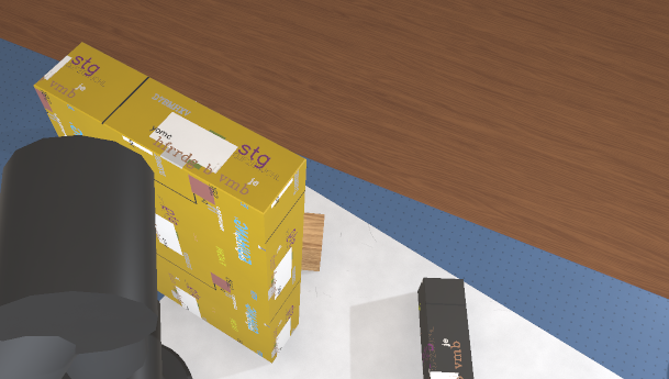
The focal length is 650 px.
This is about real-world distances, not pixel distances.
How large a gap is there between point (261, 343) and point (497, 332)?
10.18 inches

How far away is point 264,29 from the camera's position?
72.67 inches

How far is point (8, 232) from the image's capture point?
1.071 feet

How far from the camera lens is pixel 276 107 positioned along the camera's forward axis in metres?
1.69

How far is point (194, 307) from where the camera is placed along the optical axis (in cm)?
67.4

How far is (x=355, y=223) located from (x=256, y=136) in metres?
0.34

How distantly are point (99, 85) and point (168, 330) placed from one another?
31.7 centimetres

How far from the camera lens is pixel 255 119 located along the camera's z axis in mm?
1669

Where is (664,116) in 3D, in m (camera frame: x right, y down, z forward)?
(0.853, -0.187, 1.754)

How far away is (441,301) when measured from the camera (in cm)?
68.6

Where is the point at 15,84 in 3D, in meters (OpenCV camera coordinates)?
(-0.431, -0.143, 0.858)

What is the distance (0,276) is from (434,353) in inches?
17.69

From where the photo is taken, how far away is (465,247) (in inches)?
30.16

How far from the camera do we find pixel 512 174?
1.62m
